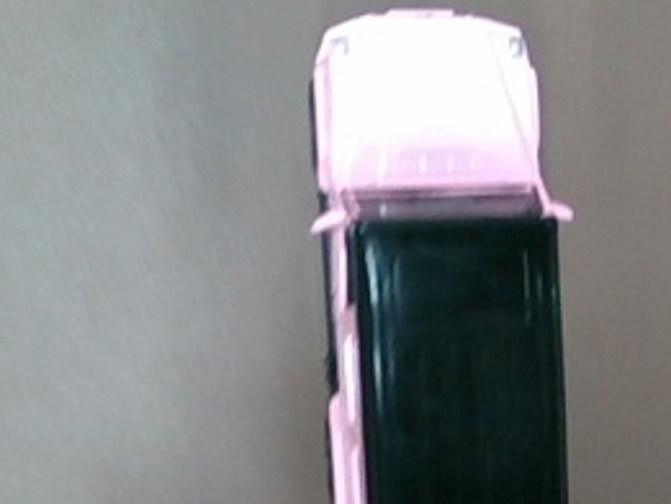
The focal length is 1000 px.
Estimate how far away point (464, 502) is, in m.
0.172
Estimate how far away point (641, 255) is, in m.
0.258
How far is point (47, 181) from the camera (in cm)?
23.4
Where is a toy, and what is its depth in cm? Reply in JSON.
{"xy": [438, 219], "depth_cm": 17.1}
